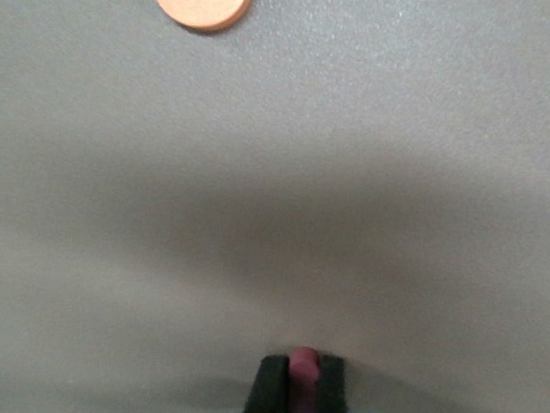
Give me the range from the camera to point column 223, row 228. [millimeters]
152
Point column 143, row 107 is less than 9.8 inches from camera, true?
Yes.
